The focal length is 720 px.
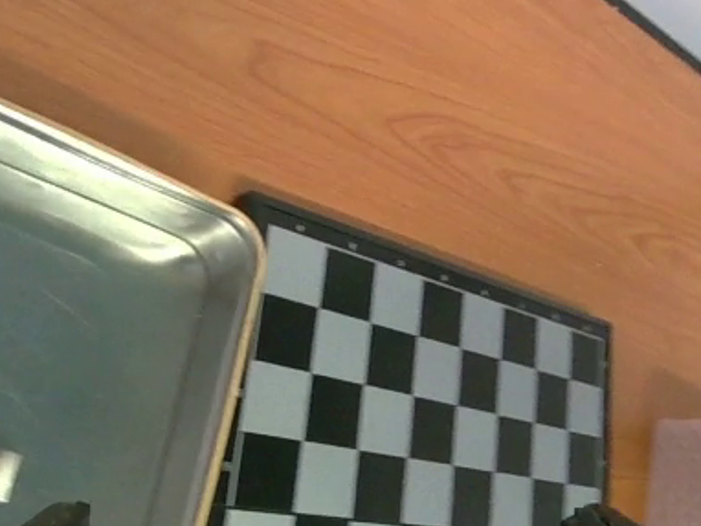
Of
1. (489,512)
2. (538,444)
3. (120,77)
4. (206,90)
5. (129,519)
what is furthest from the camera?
(538,444)

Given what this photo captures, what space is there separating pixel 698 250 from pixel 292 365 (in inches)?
16.73

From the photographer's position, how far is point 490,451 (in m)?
0.395

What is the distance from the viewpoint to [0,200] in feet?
0.912

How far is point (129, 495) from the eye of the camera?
0.284 metres

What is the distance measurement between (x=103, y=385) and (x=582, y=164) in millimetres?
381

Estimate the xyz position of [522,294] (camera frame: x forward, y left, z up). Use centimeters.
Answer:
(43.5, -10.3, -1.9)

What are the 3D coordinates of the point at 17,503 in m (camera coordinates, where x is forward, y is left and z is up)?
(0.259, 0.125, -0.090)

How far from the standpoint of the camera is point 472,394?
39.4 centimetres

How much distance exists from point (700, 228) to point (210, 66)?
0.455 meters

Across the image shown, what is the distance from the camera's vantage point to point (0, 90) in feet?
0.949

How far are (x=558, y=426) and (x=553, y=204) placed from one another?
0.502 feet

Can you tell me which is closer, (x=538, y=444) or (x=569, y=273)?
(x=538, y=444)

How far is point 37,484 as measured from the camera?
0.264 metres

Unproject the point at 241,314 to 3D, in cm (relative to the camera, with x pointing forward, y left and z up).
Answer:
(28.3, 4.3, -2.0)

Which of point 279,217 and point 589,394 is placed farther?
point 589,394

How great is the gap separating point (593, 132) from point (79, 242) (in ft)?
1.298

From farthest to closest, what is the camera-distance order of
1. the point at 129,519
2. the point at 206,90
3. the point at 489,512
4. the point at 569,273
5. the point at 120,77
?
the point at 569,273 > the point at 489,512 > the point at 206,90 > the point at 120,77 > the point at 129,519

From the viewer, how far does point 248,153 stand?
356mm

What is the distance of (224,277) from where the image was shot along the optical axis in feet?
1.000

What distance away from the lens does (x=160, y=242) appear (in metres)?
0.313

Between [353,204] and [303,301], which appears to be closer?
[303,301]

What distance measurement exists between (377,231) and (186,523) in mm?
195
